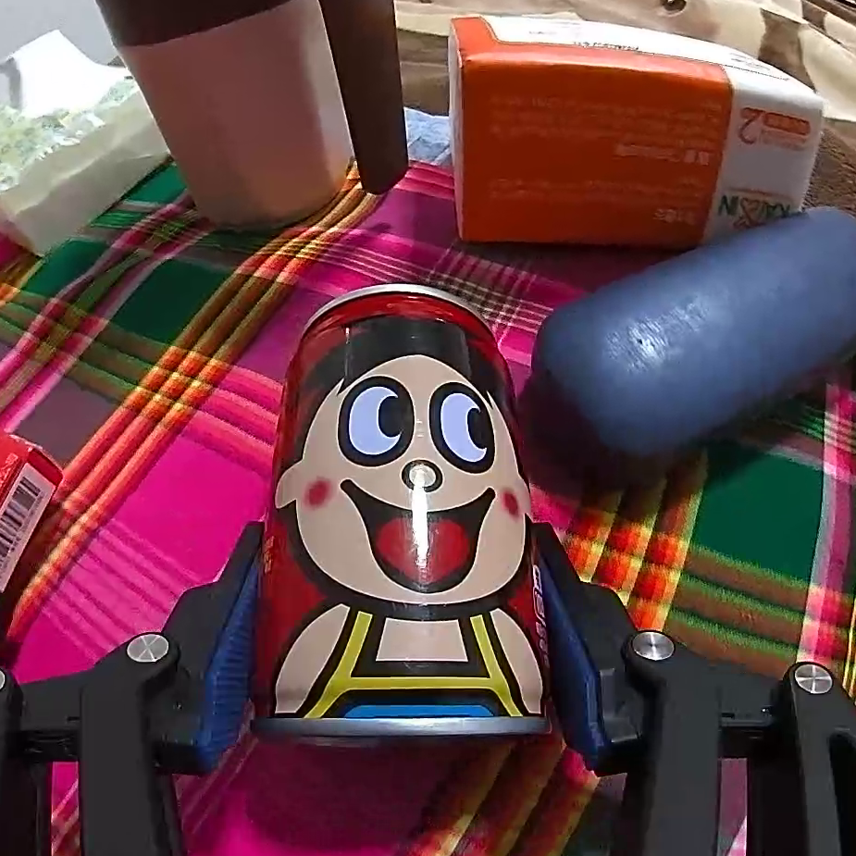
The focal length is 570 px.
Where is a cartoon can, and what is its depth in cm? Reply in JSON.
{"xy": [403, 608], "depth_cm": 8.0}
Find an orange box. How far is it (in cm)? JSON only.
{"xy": [588, 131], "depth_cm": 15.3}
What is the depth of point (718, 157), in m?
0.152
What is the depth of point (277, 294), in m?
0.194
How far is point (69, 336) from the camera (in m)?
0.199
